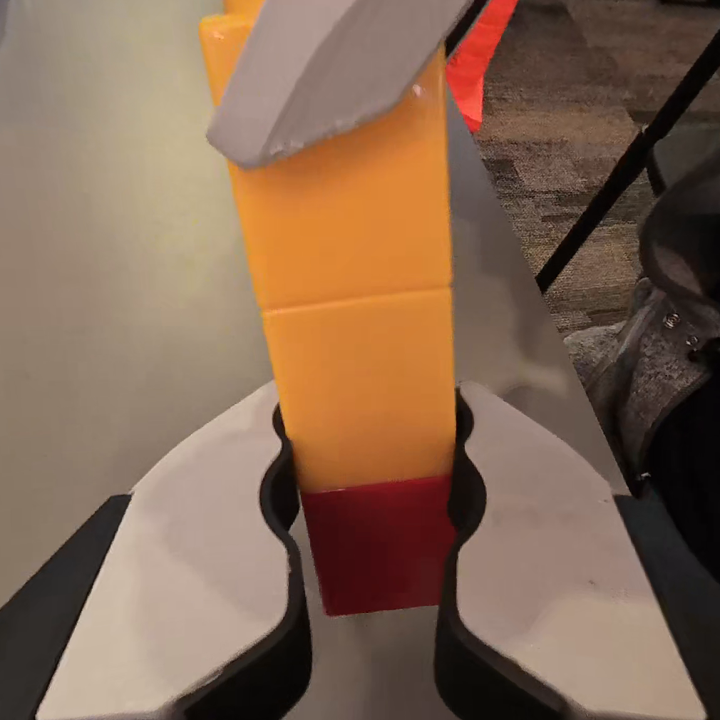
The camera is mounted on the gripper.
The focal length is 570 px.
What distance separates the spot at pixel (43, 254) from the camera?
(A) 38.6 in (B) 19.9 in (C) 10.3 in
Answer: C
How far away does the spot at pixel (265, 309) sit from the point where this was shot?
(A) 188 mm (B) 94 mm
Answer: B
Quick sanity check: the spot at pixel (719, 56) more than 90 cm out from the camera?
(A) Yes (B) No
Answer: B
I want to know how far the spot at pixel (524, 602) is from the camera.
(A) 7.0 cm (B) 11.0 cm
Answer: A
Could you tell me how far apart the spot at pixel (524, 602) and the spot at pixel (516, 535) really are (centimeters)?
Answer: 1.2 cm
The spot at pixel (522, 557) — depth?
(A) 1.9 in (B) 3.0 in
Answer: B
